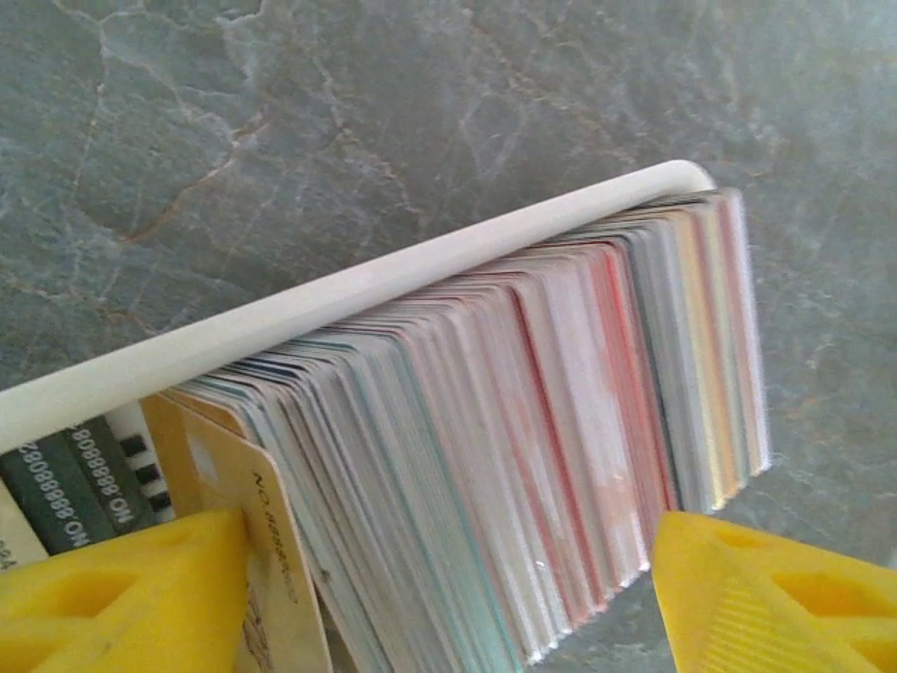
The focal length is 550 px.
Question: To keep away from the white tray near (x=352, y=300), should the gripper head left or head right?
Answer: Right.

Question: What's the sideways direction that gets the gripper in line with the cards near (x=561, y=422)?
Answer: Right.

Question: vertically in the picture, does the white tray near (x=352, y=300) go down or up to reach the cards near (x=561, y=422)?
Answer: Down.

